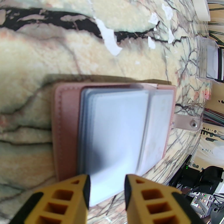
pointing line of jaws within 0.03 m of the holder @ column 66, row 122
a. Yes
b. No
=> b
